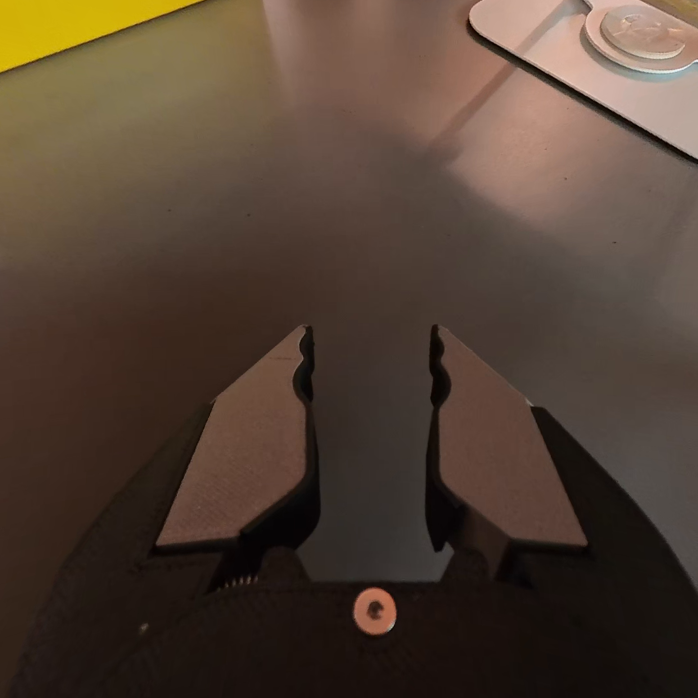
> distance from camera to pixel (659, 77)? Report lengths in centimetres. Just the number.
26
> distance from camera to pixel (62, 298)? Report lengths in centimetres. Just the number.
19
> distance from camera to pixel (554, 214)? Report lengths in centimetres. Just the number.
21
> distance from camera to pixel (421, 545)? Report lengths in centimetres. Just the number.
14
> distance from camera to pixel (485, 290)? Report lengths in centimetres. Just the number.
19
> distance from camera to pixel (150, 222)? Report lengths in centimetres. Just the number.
21
